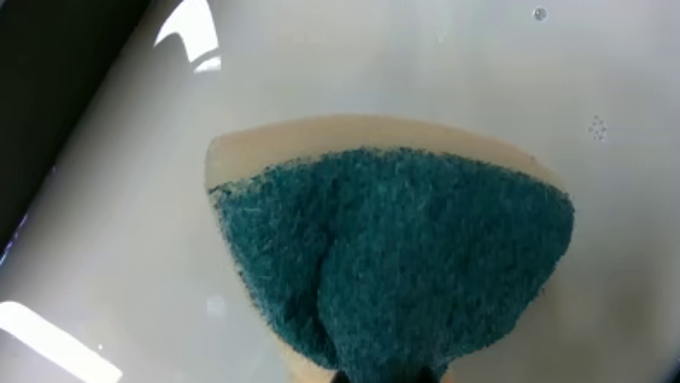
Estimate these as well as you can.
### Pick the nearer of the green sponge at (x=397, y=257) and the point at (x=273, y=18).
green sponge at (x=397, y=257)

### Tell me which of the point at (x=44, y=363) and the point at (x=88, y=40) is more distant from the lens.
point at (x=44, y=363)

### What's the spatial distance between the green sponge at (x=397, y=257) and the point at (x=570, y=254)? Measure in cm. Just the number.
9

### does the point at (x=444, y=138) sit further than 10 cm away from the lens
yes

### Estimate how far from the lens the point at (x=183, y=223) is. Measure in cm. Just the number.
15

